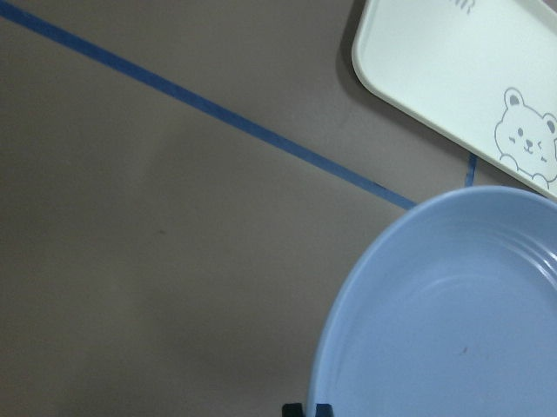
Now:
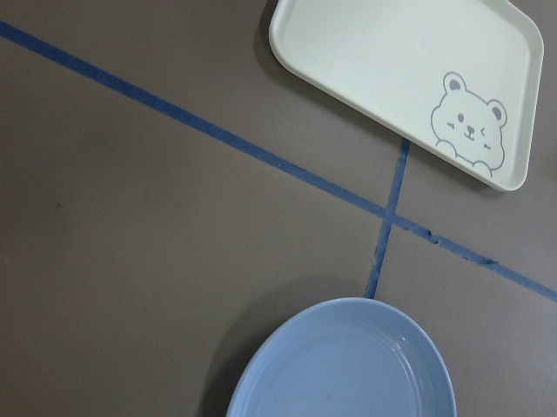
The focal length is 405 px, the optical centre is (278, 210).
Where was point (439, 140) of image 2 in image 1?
[502, 154]
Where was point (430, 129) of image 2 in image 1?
[494, 143]
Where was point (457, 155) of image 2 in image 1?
[518, 168]
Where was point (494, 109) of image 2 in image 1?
[549, 122]
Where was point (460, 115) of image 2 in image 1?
[520, 129]
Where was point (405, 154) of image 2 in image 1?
[472, 169]
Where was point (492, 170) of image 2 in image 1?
[548, 182]
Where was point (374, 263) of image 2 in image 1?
hidden
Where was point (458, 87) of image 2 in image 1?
[517, 102]
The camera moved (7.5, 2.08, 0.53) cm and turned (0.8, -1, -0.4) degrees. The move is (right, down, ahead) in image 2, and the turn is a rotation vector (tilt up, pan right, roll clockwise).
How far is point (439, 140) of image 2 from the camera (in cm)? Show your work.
In image 1: (502, 154)
Lens distortion: small
Without the rotation = (502, 154) rotated by (-0.8, 1, 0.4) degrees = (511, 161)
Disparity in x = 511 - 439 = 72 px
Pixels from centre = 511 - 278 = 233 px
Depth = (focal length * move right - pixels from centre * move ahead) / disparity = (405 * 7.5 - 233 * 0.53) / 72 = (3037.5 - 123.49) / 72 = 2914.01 / 72 = 40.5 cm
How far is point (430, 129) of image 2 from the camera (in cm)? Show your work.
In image 1: (494, 143)
Lens distortion: small
Without the rotation = (494, 143) rotated by (-0.8, 1, 0.4) degrees = (503, 150)
Disparity in x = 503 - 430 = 73 px
Pixels from centre = 503 - 278 = 225 px
Depth = (focal length * move right - pixels from centre * move ahead) / disparity = (405 * 7.5 - 225 * 0.53) / 73 = (3037.5 - 119.25) / 73 = 2918.25 / 73 = 40.0 cm
